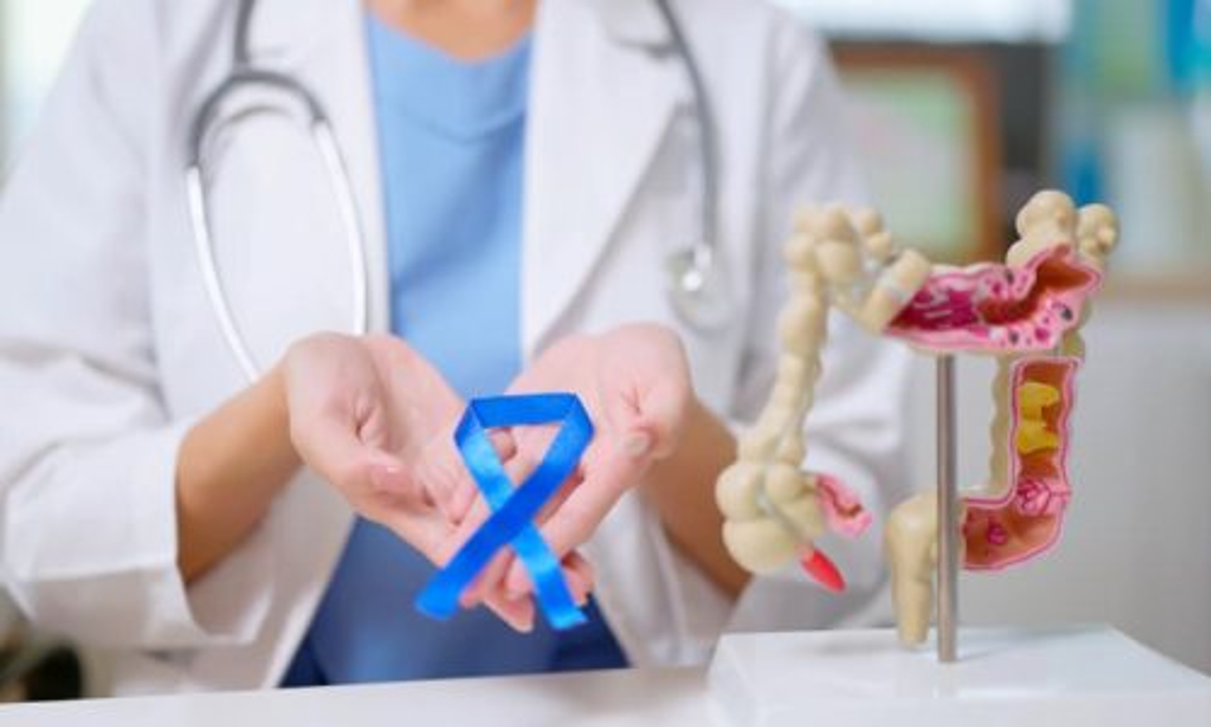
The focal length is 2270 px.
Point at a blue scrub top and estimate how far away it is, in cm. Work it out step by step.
Location: (458, 338)
Edges: (429, 677), (454, 61)
Size in pixels = √((454 - 429)² + (677 - 61)²) = 617 px
True size ≈ 33.4 cm
Depth = focal length × true size / size in pixels = 2270 × 33.4 / 617 = 122.9 cm
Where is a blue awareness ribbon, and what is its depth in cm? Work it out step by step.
Location: (514, 502)
Edges: (449, 616), (536, 396)
Size in pixels = √((536 - 449)² + (616 - 396)²) = 237 px
True size ≈ 9.5 cm
Depth = focal length × true size / size in pixels = 2270 × 9.5 / 237 = 91.0 cm
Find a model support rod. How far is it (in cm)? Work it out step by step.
Location: (948, 517)
Edges: (948, 355), (948, 662)
Size in pixels = 662 - 355 = 307 px
True size ≈ 12.6 cm
Depth = focal length × true size / size in pixels = 2270 × 12.6 / 307 = 93.2 cm
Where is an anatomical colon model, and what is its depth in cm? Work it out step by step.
Location: (931, 323)
Edges: (766, 570), (1071, 202)
Size in pixels = √((1071 - 766)² + (570 - 202)²) = 478 px
True size ≈ 18.8 cm
Depth = focal length × true size / size in pixels = 2270 × 18.8 / 478 = 89.3 cm
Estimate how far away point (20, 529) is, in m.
1.161
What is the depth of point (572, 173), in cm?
125.9
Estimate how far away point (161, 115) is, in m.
1.232
